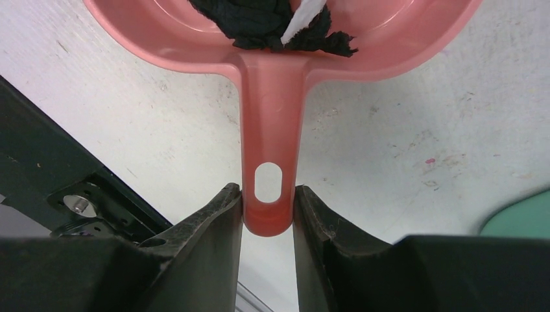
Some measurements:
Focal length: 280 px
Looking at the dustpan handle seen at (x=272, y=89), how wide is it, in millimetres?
approximately 25 millimetres

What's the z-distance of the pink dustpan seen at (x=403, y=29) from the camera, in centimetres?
approximately 11.7 centimetres

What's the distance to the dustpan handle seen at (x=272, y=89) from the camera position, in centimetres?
approximately 11.2 centimetres

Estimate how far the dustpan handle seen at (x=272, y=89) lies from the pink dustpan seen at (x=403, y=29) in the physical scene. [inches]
approximately 2.4 inches

